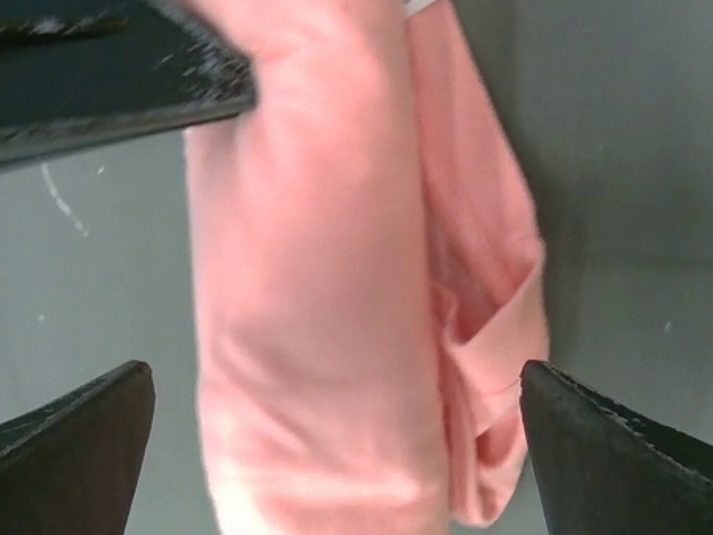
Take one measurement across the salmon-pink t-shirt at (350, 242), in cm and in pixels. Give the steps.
True span ~ 9.3 cm
Edges: (194, 269), (535, 212)
Span in pixels = sqrt((535 - 194)**2 + (269 - 212)**2) = 346 px
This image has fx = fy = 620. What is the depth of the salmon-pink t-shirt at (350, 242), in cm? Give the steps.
Distance = focal length * true span / span in pixels = 620 * 9.3 / 346 = 16.7 cm
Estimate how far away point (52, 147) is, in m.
0.135
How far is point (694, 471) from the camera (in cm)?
8.4
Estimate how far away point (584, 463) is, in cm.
11.0
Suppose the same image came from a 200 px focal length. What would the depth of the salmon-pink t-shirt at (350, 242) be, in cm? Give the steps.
Distance = focal length * true span / span in pixels = 200 * 9.3 / 346 = 5.4 cm
